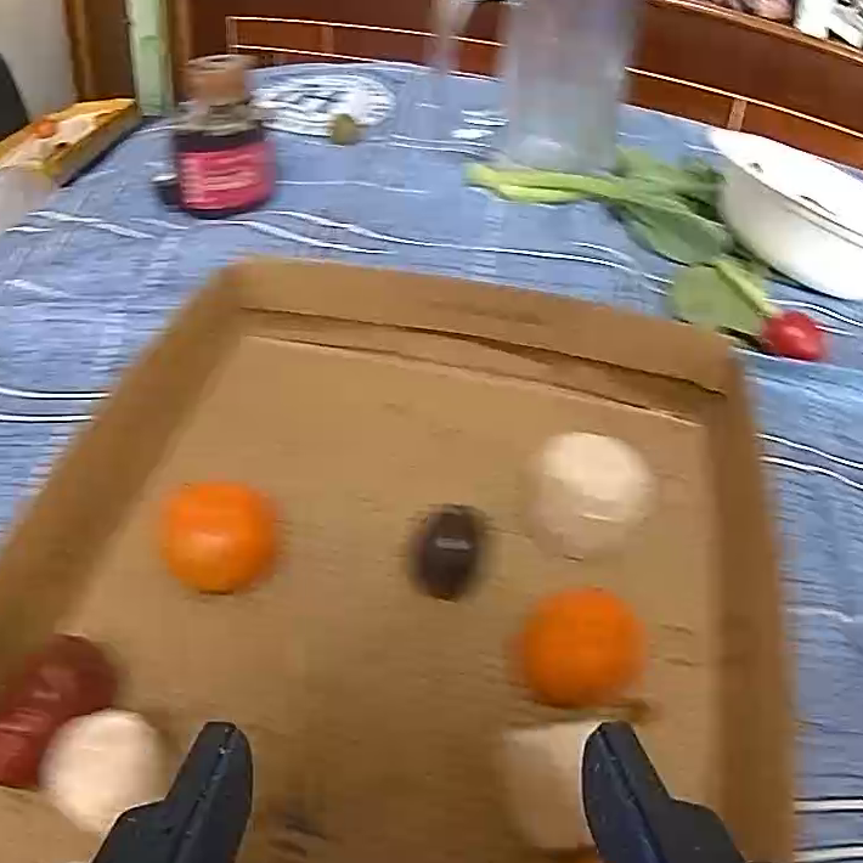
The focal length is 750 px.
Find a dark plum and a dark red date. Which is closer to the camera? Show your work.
Dark plum: at (450, 551), depth ≈ 20.8 cm
Dark red date: at (46, 709), depth ≈ 16.5 cm
Depths: 16.5 < 20.8
Closer: dark red date
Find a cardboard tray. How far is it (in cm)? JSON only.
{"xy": [770, 575], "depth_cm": 19.8}
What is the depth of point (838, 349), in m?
0.33
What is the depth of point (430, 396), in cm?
28.2
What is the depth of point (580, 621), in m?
0.19
